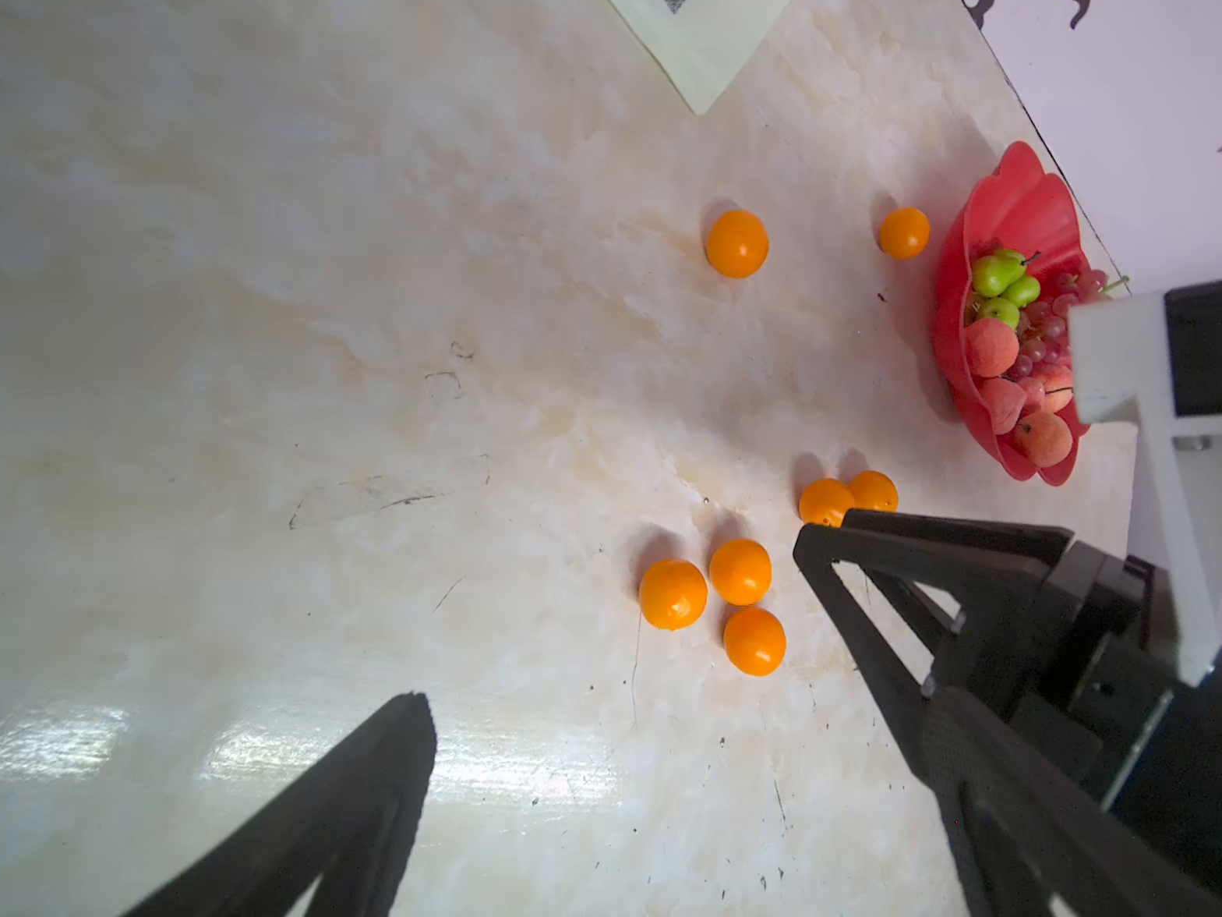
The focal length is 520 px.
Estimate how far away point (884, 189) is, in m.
0.386
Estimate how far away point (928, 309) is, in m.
0.417
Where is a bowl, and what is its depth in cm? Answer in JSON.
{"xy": [1018, 213], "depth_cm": 45.2}
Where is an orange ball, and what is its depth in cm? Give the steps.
Position in the image: (753, 629)
Edge pixels: (733, 663), (777, 619)
Apparent size = √((777 − 733)² + (663 − 619)²) = 62 px
Actual size ≈ 3.1 cm
Depth = focal length × actual size ÷ apparent size = 520 × 3.1 ÷ 62 = 26.0 cm
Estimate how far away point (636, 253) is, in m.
0.264
